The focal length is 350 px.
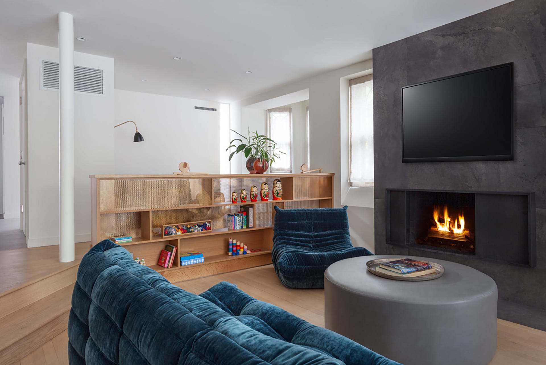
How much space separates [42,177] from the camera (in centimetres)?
414

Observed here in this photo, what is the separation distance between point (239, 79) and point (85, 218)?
3032 mm

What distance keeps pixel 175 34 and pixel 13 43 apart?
1948mm

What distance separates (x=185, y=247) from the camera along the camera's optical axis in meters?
4.07

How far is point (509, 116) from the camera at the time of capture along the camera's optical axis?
125 inches

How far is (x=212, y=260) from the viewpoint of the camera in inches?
162

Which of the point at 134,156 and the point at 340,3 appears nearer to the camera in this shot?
the point at 340,3

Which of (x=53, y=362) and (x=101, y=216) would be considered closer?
(x=53, y=362)

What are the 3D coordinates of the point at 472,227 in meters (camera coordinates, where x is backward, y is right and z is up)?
(-3.56, 2.02, -0.46)

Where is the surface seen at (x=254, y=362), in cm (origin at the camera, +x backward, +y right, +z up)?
(-58, -3, -30)

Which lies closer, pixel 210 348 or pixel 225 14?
pixel 210 348

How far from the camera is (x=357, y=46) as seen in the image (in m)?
4.23

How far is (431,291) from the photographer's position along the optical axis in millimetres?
2010

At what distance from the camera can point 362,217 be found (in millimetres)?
4879

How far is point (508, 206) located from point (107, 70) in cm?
477

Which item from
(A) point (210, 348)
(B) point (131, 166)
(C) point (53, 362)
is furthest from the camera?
(B) point (131, 166)

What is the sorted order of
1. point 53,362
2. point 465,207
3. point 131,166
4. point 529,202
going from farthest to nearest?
point 131,166, point 465,207, point 529,202, point 53,362

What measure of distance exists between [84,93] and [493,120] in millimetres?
4538

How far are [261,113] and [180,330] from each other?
6.78m

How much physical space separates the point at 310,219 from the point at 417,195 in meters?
1.25

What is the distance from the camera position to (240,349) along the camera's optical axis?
62cm

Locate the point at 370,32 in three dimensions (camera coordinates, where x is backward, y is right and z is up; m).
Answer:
(-3.82, 1.07, 1.64)

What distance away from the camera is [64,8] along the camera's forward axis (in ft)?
10.6
